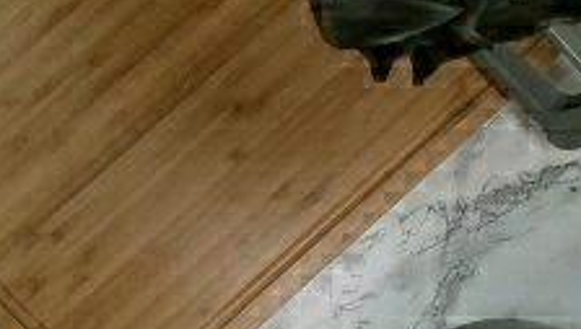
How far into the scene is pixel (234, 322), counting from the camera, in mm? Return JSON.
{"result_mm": 487}

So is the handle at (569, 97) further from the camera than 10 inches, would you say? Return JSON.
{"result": true}

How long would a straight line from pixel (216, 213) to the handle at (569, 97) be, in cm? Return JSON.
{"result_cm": 22.1}

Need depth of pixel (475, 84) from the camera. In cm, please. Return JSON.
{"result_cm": 50.1}

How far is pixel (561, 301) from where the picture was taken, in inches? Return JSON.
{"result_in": 20.0}

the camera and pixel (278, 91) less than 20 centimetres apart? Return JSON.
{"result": false}

